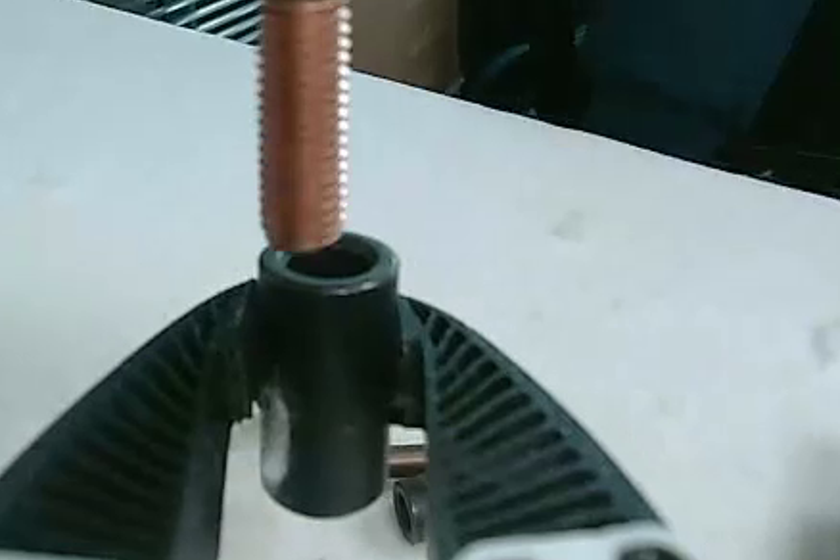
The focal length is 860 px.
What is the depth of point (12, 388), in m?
0.29
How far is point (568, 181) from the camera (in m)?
0.42
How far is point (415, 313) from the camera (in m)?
0.13
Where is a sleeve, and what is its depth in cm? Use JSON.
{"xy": [328, 405], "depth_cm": 11.7}
